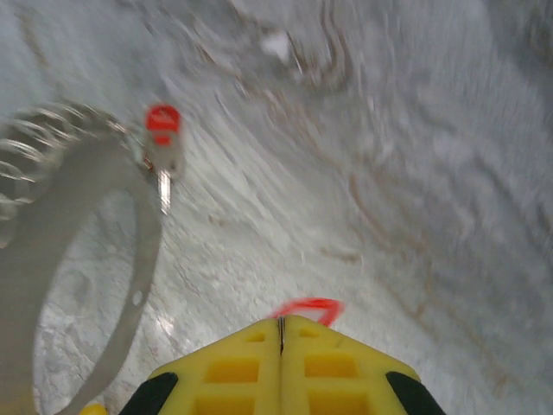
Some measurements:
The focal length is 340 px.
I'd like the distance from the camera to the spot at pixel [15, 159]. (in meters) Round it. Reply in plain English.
The spot at pixel [15, 159] is at a depth of 0.12m.
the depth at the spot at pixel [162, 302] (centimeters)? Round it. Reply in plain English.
In this image, the depth of the spot at pixel [162, 302] is roughly 21cm.
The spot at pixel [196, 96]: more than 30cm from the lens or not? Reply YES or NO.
NO
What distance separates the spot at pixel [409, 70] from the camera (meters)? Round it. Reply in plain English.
The camera sees the spot at pixel [409, 70] at a depth of 0.21m.
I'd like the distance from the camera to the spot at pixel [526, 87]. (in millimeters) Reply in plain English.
Along the camera's viewing axis, the spot at pixel [526, 87] is 199mm out.
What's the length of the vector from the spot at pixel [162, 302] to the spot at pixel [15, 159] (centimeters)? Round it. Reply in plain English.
The spot at pixel [162, 302] and the spot at pixel [15, 159] are 12cm apart.
